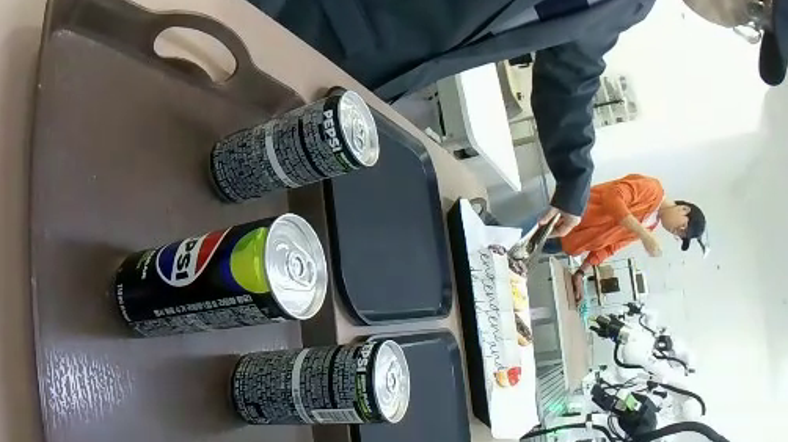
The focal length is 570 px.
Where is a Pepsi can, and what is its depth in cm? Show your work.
Pixel: (222, 278)
Opposite edges: (209, 231), (232, 326)
Size in pixels = √((232 − 209)² + (326 − 231)²) = 98 px
Real size ≈ 4.8 cm
Distance = focal length × real size / size in pixels = 570 × 4.8 / 98 = 27.9 cm
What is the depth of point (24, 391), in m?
0.250
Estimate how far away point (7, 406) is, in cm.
23.9
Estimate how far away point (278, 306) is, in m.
0.258
